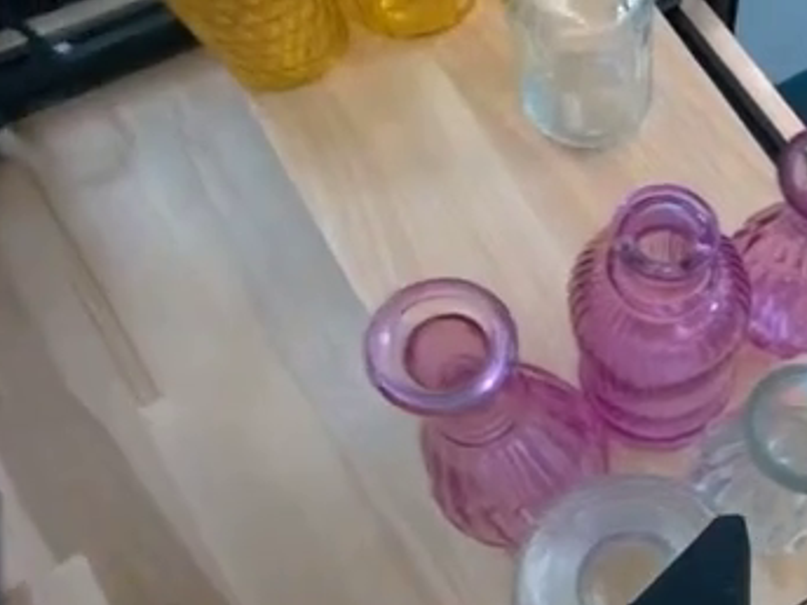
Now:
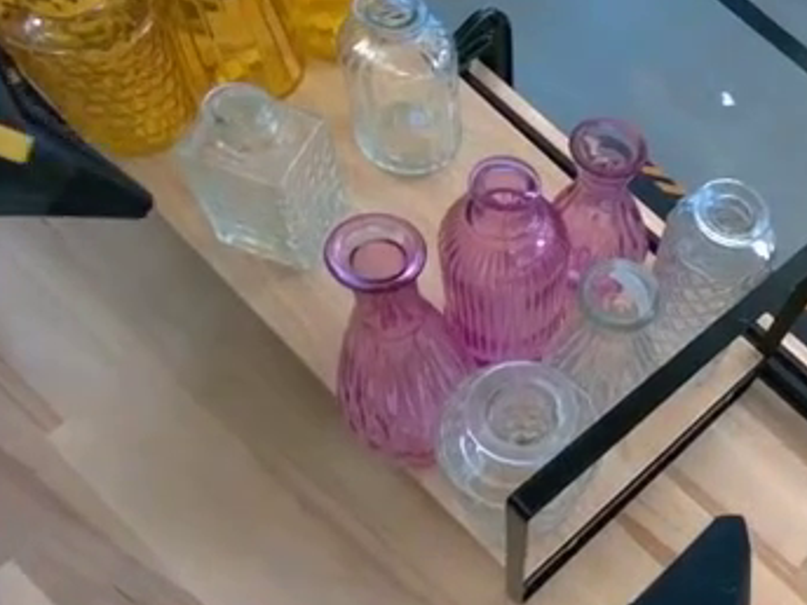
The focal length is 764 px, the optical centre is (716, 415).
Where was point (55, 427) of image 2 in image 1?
[150, 402]
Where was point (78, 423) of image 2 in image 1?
[175, 400]
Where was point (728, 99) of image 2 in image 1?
out of view
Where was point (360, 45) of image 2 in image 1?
out of view
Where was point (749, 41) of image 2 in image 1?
out of view
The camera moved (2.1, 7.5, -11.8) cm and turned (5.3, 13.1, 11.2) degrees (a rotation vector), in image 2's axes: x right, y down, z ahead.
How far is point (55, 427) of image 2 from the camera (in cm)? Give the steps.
Match in image 1: (150, 402)
Lens distortion: too large to triangulate
Estimated depth ≈ 39.7 cm
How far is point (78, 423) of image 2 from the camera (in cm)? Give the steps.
Match in image 1: (175, 400)
Lens distortion: too large to triangulate
Estimated depth ≈ 40.1 cm
